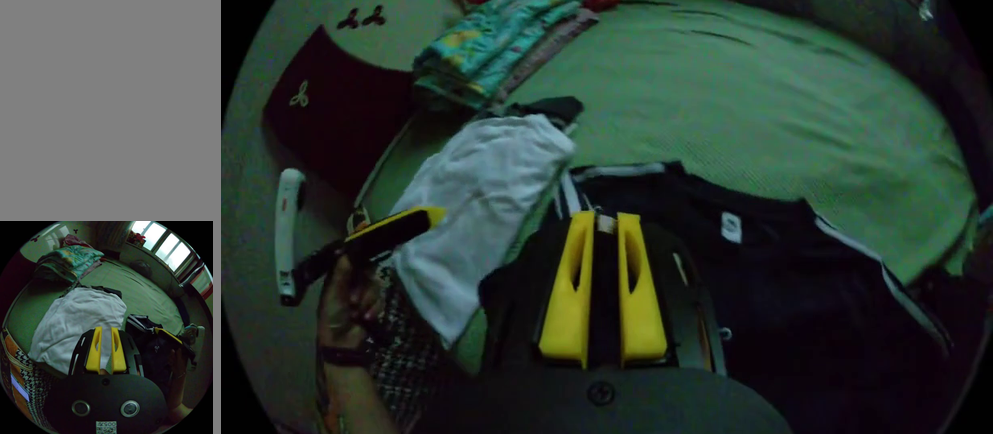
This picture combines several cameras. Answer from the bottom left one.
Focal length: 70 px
Which is closer: the white garment at (77, 322), pixel (143, 319)?
a: the white garment at (77, 322)
b: pixel (143, 319)
a: the white garment at (77, 322)
Which is closer: pixel (65, 356), pixel (72, 314)?
a: pixel (72, 314)
b: pixel (65, 356)
b: pixel (65, 356)
Which is closer: pixel (78, 286), pixel (135, 285)?
a: pixel (78, 286)
b: pixel (135, 285)
a: pixel (78, 286)
Which is closer: pixel (72, 281), pixel (96, 282)?
a: pixel (96, 282)
b: pixel (72, 281)
b: pixel (72, 281)
Work out how far the white garment at (77, 322) is from pixel (72, 281).
a: 34.0 centimeters
b: 72.8 centimeters
c: 49.7 centimeters
a: 34.0 centimeters
